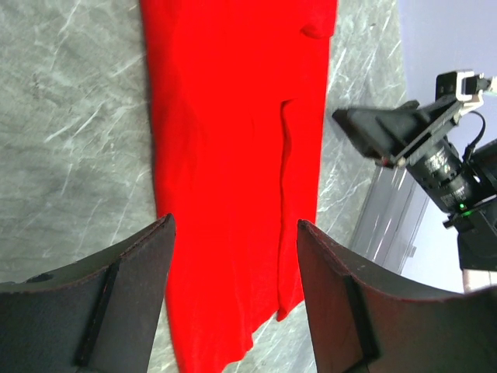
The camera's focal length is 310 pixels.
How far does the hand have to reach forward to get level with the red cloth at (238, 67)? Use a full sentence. Along where the gripper points, the separation between its tips and the red cloth at (238, 67) is 157 mm.
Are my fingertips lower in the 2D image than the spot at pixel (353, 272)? No.
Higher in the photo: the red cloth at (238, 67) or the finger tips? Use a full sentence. The red cloth at (238, 67) is higher in the photo.
